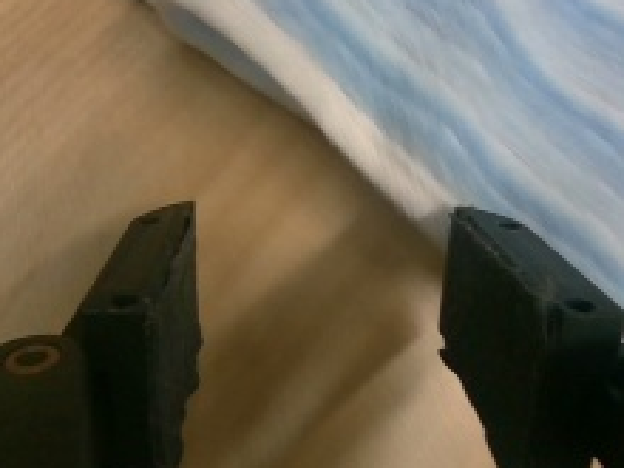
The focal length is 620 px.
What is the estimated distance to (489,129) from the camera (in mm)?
126

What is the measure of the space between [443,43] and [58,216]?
0.083 m

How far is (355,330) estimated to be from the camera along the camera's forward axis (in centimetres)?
11.9

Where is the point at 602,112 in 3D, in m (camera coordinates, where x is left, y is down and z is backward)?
(-0.059, -0.025, -0.130)

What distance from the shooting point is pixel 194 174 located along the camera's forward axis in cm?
11.7

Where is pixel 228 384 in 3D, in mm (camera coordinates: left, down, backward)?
(16, 28, -115)

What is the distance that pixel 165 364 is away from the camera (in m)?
0.076

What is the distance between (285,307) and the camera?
117 mm

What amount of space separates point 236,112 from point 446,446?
0.250ft

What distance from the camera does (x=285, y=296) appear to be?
0.385 ft

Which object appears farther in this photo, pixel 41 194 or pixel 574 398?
pixel 41 194

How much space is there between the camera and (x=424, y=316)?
12.1cm

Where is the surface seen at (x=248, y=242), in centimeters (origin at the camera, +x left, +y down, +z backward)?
(1.2, 0.2, -11.7)

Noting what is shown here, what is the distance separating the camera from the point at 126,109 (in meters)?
0.116

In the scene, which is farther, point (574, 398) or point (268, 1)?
point (268, 1)

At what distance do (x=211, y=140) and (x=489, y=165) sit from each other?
0.055 m

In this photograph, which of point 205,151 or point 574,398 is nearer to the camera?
point 574,398

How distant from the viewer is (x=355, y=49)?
0.123 meters

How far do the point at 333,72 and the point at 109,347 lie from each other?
0.074 m

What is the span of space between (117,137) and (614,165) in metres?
0.099

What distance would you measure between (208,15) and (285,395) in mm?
74
